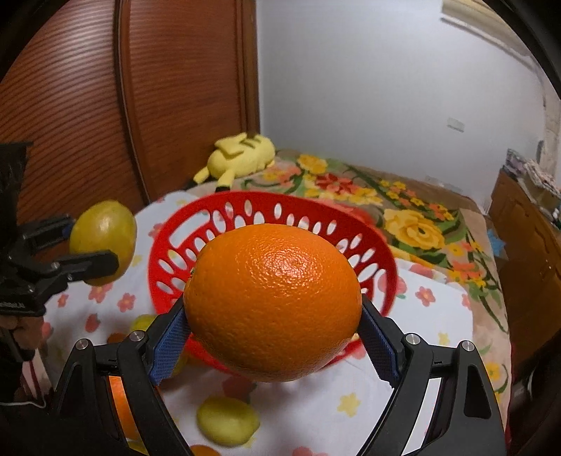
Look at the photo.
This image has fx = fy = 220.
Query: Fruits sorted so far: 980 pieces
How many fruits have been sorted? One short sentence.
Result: 980 pieces of fruit have been sorted so far.
Query: What's the camera's distance to the orange at (274, 302)? (Unit: m) Just the number.
Result: 0.08
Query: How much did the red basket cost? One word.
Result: Unknown
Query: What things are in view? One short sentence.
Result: A red slotted basket, orange and yellow-green fruits, a yellow plush toy, floral fabric, a wooden door and black grippers.
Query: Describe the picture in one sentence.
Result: A black gripper holds a large orange fruit in front of a red basket on a floral-covered surface, while another gripper on the left holds a yellowish fruit.
